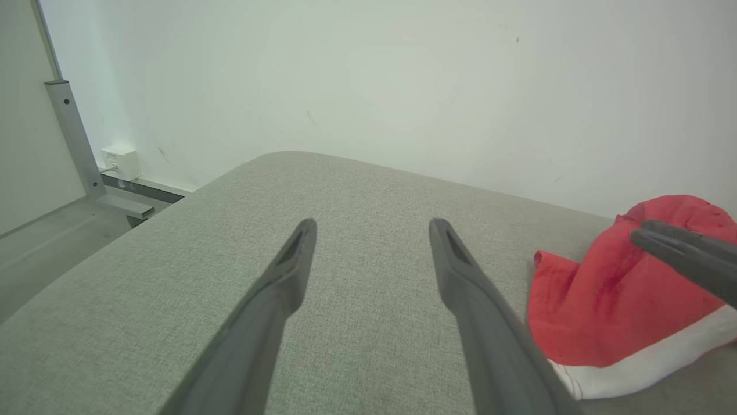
Say the depth of the spot at pixel (x=316, y=115). Answer in a sentence.
Answer: The spot at pixel (x=316, y=115) lies at roughly 68.4 cm from the camera.
Next, the distance between the spot at pixel (x=478, y=52) and the spot at pixel (x=421, y=141). Answer in a sentence.
Answer: Between the spot at pixel (x=478, y=52) and the spot at pixel (x=421, y=141), the distance is 20.7 cm.
The spot at pixel (x=420, y=18) is how far from the camera? Answer in a sentence.
Answer: By my estimate, the spot at pixel (x=420, y=18) is 56.0 cm from the camera.
Which one is more in the foreground, the spot at pixel (x=387, y=255) or the spot at pixel (x=87, y=153)? Answer in a sentence.
Answer: From the camera's viewpoint, the closer of the spot at pixel (x=387, y=255) and the spot at pixel (x=87, y=153) is the spot at pixel (x=387, y=255).
Depth reading at the spot at pixel (x=197, y=232)? Answer in a sentence.
Answer: Along the camera's viewing axis, the spot at pixel (x=197, y=232) is 29.5 cm out.
How far is the spot at pixel (x=478, y=52) from me, looking through this camera? Answer in a sentence.
Answer: The camera's distance to the spot at pixel (x=478, y=52) comes out to 56.2 cm.
Please report the distance between the lens and the spot at pixel (x=421, y=141). Answer in a sentence.
Answer: From the lens, the spot at pixel (x=421, y=141) is about 65.8 cm away.
